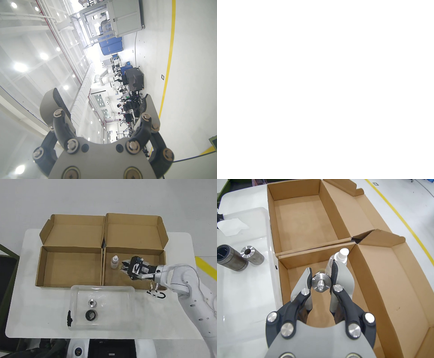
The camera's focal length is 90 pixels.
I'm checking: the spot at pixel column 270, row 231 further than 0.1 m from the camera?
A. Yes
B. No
A
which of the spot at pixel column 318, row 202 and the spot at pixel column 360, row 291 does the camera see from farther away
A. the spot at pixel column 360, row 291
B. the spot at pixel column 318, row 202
B
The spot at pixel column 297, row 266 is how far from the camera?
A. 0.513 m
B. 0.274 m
B
